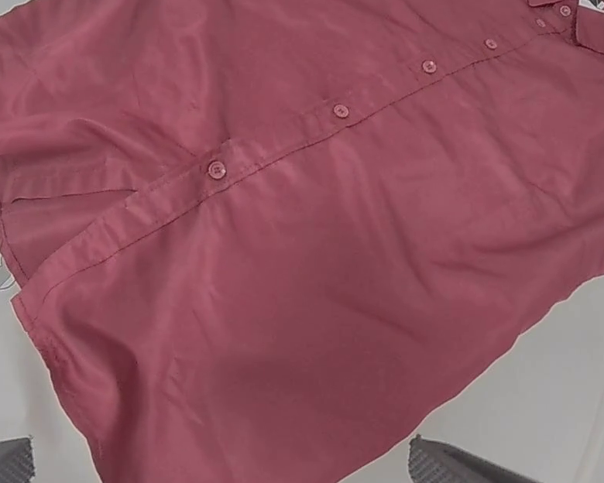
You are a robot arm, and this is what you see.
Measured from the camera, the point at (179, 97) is 28.1 cm away.
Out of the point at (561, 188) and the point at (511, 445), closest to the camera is the point at (511, 445).
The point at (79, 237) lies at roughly 22.4 cm from the camera.
